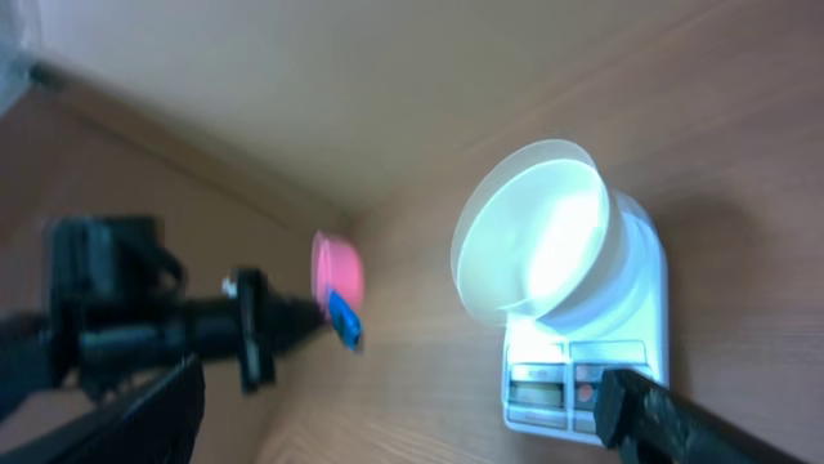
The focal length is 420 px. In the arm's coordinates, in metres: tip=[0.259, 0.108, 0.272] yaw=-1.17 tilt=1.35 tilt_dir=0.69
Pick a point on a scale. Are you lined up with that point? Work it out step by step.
Scale: pixel (559, 262)
Going straight down, the gripper lands: below the image
Offset right in the image ~ -0.082 m
Offset up in the image ~ 0.228 m
Image right, in the arm's axes = (cos(yaw), sin(yaw)) = (cos(-1.17), sin(-1.17)) = (0.390, -0.921)
Image up, in the arm's axes = (-sin(yaw), cos(yaw)) = (0.921, 0.390)
Move = offset right * image right + offset up * image up = -0.082 * (0.390, -0.921) + 0.228 * (0.921, 0.390) = (0.178, 0.164) m
Target = tip + move = (0.259, 0.108) + (0.178, 0.164) = (0.437, 0.272) m
Distance to move = sqrt(0.178**2 + 0.164**2) = 0.242 m
Lined up (within 0.02 m)? 0.242 >= 0.02, so no
